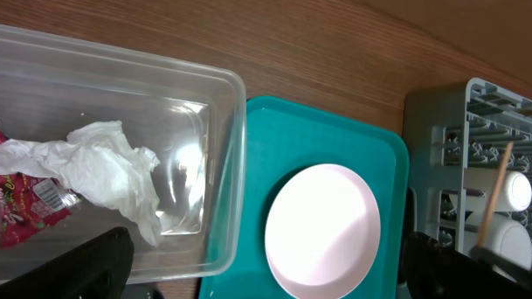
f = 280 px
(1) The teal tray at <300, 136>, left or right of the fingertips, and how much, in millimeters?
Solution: 43 millimeters right
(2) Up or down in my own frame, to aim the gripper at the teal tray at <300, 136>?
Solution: down
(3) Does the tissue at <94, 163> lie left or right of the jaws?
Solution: left
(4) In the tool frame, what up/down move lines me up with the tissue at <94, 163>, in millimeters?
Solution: 58 millimeters down
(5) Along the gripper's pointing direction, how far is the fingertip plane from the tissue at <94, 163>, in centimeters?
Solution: about 15.2 centimeters
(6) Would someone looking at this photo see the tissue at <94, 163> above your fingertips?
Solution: yes
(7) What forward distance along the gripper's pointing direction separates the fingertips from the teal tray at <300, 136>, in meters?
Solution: about 0.297 meters
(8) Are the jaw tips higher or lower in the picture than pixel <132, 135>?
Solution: lower
